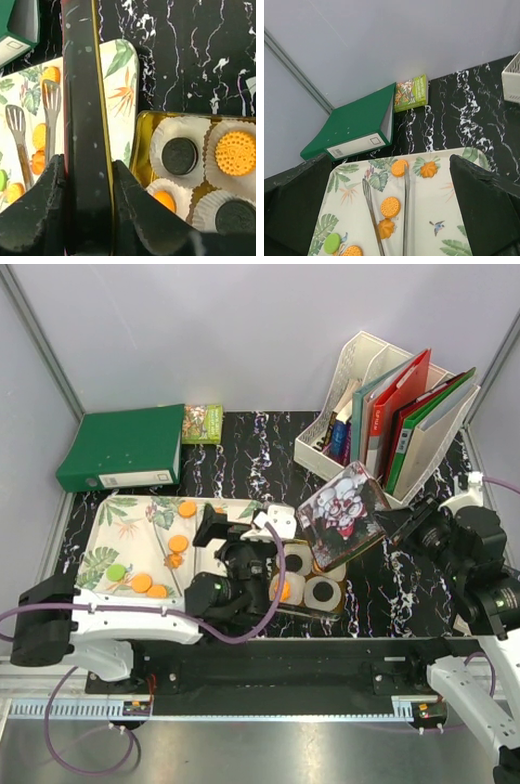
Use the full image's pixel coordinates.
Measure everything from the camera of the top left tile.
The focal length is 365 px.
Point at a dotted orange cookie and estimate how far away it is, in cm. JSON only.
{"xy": [237, 153], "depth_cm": 38.0}
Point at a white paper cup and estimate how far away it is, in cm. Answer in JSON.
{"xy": [208, 214], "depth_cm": 39.3}
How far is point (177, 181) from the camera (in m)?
0.424
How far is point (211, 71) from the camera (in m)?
0.438
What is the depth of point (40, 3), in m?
0.753
